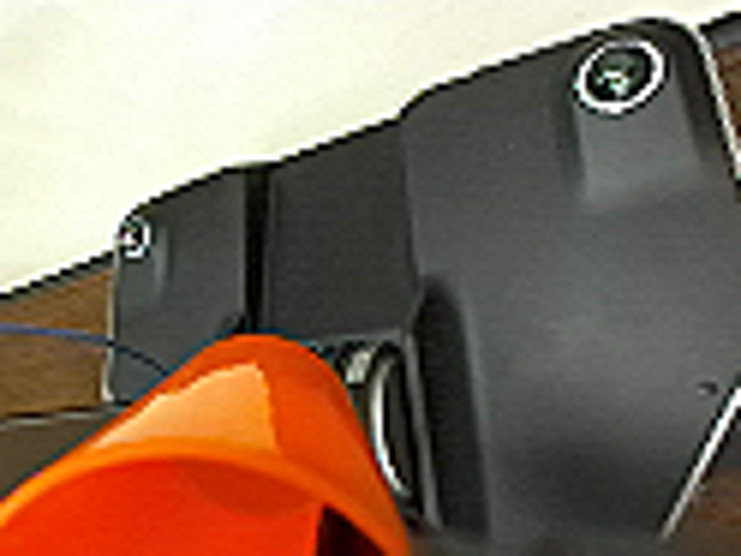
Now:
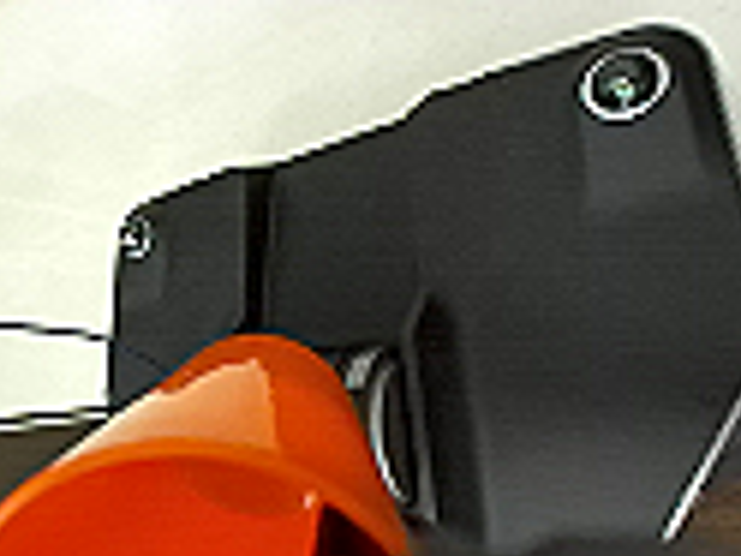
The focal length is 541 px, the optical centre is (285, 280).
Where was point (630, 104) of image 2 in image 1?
[624, 98]
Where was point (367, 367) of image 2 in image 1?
[367, 362]
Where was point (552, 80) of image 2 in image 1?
[547, 74]
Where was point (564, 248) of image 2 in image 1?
[562, 240]
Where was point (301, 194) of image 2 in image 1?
[298, 193]
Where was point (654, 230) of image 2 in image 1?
[651, 220]
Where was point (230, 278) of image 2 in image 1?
[229, 277]
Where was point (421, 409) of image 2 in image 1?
[421, 403]
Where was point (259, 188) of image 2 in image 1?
[259, 187]
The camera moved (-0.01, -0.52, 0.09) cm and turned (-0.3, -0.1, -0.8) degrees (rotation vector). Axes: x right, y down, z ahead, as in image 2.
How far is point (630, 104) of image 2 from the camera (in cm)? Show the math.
In image 1: (624, 98)
Lens distortion: small
With the camera's turn undone = (624, 98) rotated by (0.3, 0.1, 0.8) degrees = (628, 99)
Shift in y = 99 − 104 = -5 px, too small to triangulate
Estimated depth ≈ 40.0 cm
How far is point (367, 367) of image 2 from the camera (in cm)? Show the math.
In image 1: (367, 362)
Lens distortion: small
With the camera's turn undone = (367, 362) rotated by (0.3, 0.1, 0.8) degrees = (367, 360)
Shift in y = 360 − 367 = -7 px, too small to triangulate
Estimated depth ≈ 39.4 cm
